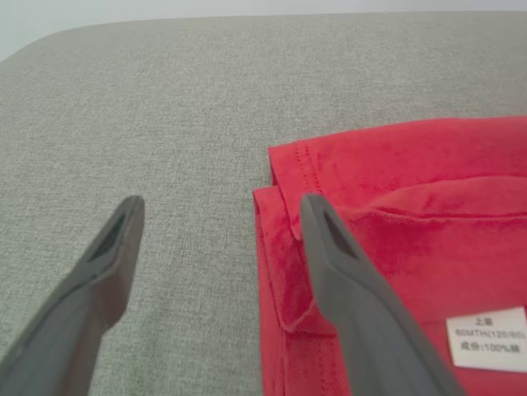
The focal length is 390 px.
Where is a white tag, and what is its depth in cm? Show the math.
Location: (490, 337)
Edge pixels: (486, 313), (495, 370)
Apparent size = √((495 - 486)² + (370 - 313)²) = 58 px
True size ≈ 2.0 cm
Distance from the camera = focal length × true size / apparent size = 390 × 2.0 / 58 = 13.4 cm
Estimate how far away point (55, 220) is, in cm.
19.9
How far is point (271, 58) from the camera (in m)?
0.298
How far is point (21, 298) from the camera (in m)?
0.170
